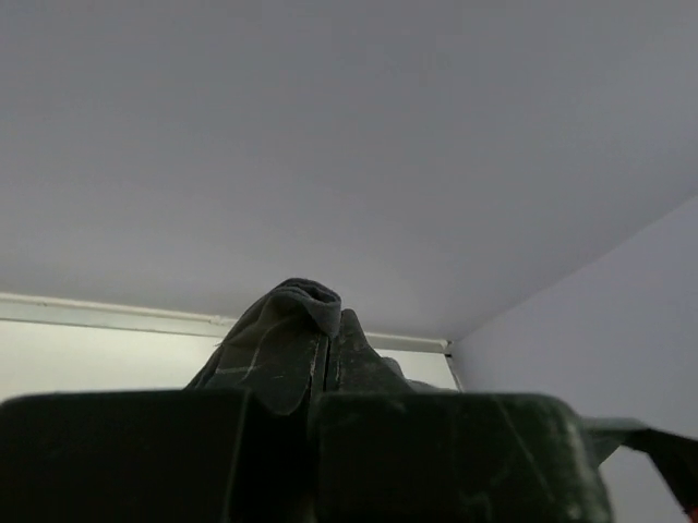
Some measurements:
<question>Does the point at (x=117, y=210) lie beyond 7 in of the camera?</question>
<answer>yep</answer>
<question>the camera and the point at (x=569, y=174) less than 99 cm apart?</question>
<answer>yep</answer>
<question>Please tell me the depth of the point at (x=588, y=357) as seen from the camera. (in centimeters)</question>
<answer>roughly 74.4 cm</answer>
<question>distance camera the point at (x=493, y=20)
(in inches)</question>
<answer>roughly 13.2 in</answer>
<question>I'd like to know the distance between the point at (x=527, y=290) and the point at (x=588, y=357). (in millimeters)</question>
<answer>roughly 156 mm</answer>
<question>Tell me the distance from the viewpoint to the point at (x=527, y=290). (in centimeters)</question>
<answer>roughly 80.8 cm</answer>
